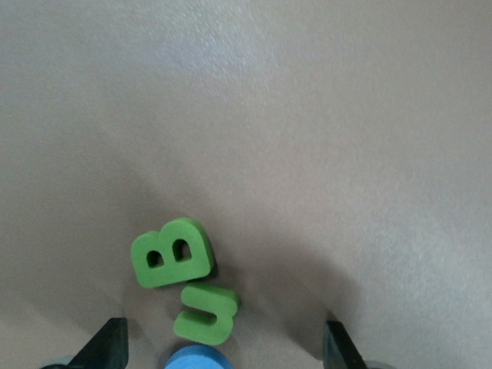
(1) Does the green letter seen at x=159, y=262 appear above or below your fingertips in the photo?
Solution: Above.
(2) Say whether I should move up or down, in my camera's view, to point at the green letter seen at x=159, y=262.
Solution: up
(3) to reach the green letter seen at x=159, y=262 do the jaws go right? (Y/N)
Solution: N.
